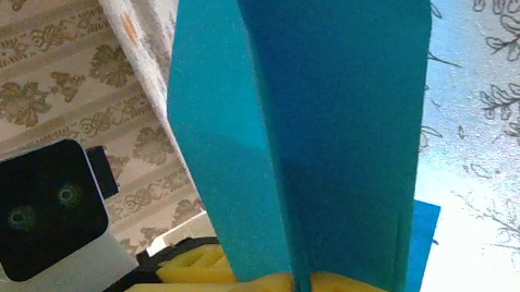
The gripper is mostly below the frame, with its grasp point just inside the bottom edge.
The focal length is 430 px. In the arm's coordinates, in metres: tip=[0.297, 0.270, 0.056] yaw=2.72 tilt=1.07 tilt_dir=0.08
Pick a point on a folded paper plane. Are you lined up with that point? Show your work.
Folded paper plane: at (315, 76)
Where the gripper would land if it went straight down: (362, 251)
Offset right in the image ≈ -0.021 m
Offset up in the image ≈ 0.039 m
Image right, in the arm's axes = (cos(yaw), sin(yaw)) = (cos(2.72), sin(2.72)) = (-0.912, 0.409)
Image up, in the arm's axes = (-sin(yaw), cos(yaw)) = (-0.409, -0.912)
Move = offset right * image right + offset up * image up = -0.021 * (-0.912, 0.409) + 0.039 * (-0.409, -0.912) = (0.003, -0.044) m
Target = tip + move = (0.297, 0.270) + (0.003, -0.044) = (0.300, 0.226) m
Length of the move = sqrt(0.003^2 + (-0.044)^2) = 0.044 m
Lined up (within 0.02 m)? 0.044 >= 0.02, so no
